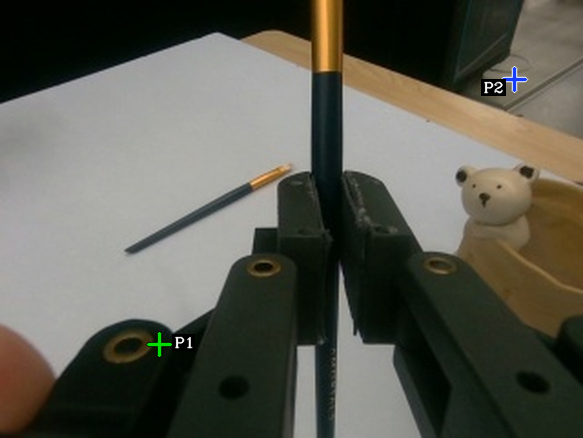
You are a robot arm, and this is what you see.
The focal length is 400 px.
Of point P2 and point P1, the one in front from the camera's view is point P1.
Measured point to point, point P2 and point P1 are two hundred twenty-three centimetres apart.
